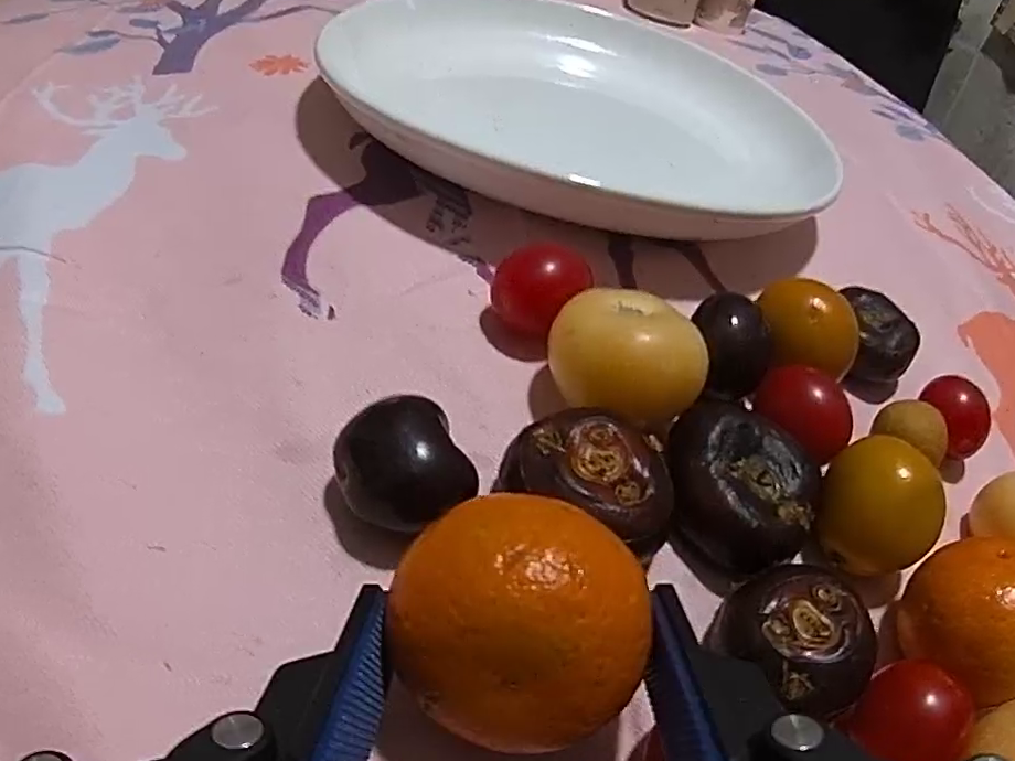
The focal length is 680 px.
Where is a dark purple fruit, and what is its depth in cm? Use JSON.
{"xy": [405, 473], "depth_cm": 14.0}
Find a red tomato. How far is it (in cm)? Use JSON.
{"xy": [534, 285], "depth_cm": 19.2}
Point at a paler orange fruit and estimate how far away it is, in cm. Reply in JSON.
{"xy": [515, 623], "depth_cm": 9.7}
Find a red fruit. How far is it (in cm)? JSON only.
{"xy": [957, 399], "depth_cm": 19.8}
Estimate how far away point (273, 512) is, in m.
0.149
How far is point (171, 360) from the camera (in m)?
0.171
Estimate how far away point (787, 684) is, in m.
0.127
